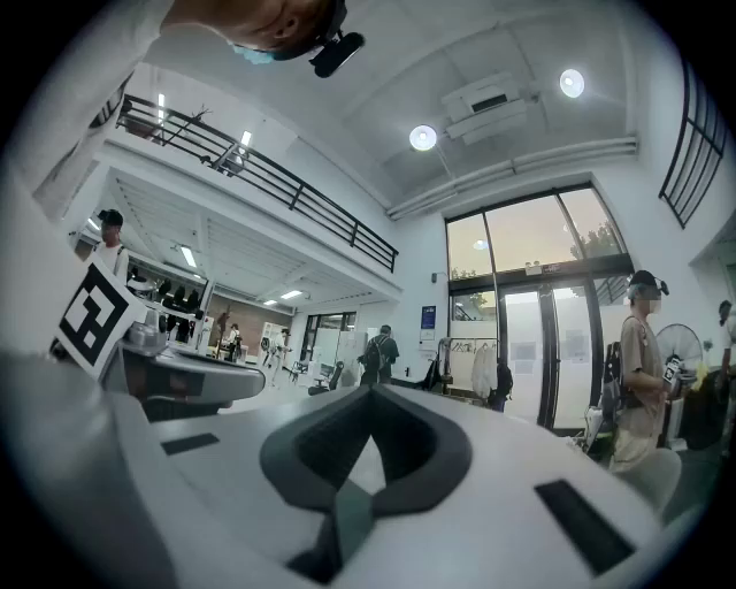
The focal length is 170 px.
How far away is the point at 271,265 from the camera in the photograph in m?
3.475

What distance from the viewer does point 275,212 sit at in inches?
80.86

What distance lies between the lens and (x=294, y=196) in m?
2.540

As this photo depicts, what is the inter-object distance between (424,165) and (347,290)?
3903mm

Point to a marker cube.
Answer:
(93,314)

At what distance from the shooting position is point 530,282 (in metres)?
2.399

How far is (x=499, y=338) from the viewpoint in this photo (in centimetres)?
253.8

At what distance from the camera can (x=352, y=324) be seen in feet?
16.584

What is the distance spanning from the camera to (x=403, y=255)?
170.35 inches

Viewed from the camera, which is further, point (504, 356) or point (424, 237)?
point (424, 237)

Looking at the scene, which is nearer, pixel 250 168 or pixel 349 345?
pixel 250 168

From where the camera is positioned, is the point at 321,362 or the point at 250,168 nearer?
the point at 250,168

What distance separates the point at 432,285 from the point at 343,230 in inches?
83.85

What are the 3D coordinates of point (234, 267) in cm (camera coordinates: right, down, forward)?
(-346.0, -76.0, 370.0)

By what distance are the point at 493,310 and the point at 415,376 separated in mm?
1908

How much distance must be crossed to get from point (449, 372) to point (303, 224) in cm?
340.9

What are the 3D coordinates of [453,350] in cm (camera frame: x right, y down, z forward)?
(144.9, 92.7, 281.3)

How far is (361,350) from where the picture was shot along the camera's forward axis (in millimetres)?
3659
